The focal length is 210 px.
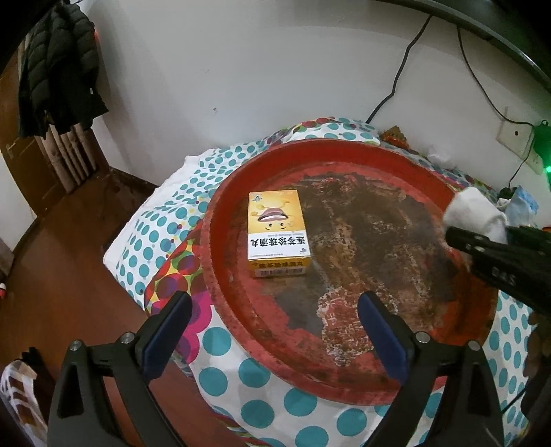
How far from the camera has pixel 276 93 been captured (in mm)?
439

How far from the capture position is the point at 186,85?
53.0 centimetres

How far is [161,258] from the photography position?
0.35m

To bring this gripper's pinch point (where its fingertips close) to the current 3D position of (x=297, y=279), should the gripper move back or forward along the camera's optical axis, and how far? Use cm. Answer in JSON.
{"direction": "forward", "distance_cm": 5.6}

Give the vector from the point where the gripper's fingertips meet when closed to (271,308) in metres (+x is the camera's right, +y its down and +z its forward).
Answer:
(-0.002, 0.028, 0.038)

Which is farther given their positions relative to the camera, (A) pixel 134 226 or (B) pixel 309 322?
(A) pixel 134 226

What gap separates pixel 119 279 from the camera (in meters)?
0.35

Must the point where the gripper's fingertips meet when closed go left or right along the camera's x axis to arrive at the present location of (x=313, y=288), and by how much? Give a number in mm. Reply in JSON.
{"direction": "right", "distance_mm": 35}

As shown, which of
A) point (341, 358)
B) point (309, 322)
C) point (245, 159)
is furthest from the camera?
point (245, 159)

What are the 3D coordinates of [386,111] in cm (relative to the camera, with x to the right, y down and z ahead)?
(23.1, -25.2, 34.4)

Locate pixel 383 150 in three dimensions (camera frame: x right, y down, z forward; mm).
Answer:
(165, -126, 276)

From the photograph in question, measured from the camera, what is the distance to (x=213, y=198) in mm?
204

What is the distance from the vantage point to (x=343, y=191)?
26.6cm

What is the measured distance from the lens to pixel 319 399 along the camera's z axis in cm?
11.8

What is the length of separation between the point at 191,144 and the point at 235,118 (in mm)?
276

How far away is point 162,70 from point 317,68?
564 mm

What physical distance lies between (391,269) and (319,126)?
29.3cm

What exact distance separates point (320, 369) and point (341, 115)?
471 mm

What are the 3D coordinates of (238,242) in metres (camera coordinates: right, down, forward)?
(-0.037, 0.010, 0.215)

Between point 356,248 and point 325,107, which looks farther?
point 325,107

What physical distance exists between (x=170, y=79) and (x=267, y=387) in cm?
84.6

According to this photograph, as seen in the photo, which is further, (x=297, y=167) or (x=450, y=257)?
(x=297, y=167)

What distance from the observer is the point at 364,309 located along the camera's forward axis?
9.7 cm

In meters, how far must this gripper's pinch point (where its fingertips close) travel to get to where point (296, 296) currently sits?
0.05

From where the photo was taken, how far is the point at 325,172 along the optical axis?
293mm

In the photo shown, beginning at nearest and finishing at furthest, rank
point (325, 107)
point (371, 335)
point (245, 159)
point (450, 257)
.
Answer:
point (371, 335)
point (450, 257)
point (325, 107)
point (245, 159)

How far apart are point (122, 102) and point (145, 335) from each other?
1.25m
